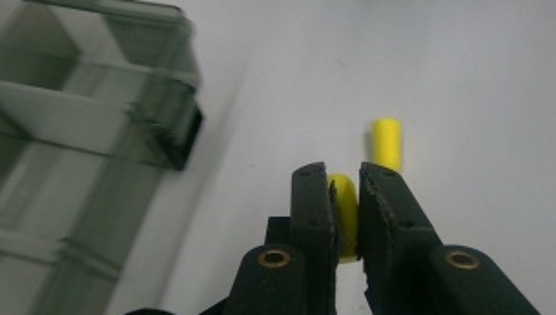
- How far is pixel (485, 33) from me, looking through this camera? Report lengths in inches.
- About 8.1 in
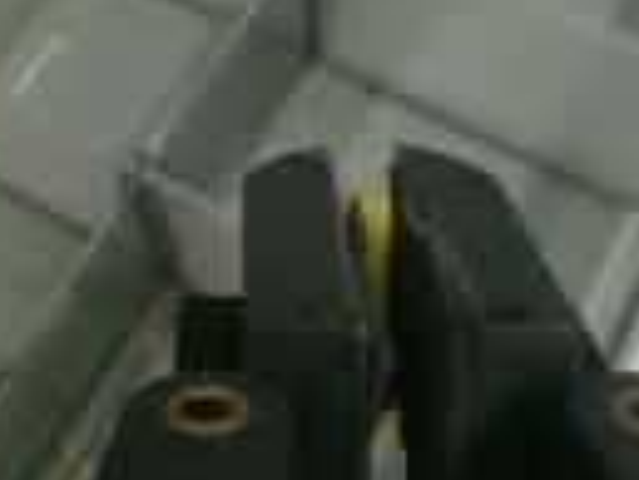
- How far is pixel (621, 442) from me, looking through this camera? Report lengths in inches.
- About 2.7 in
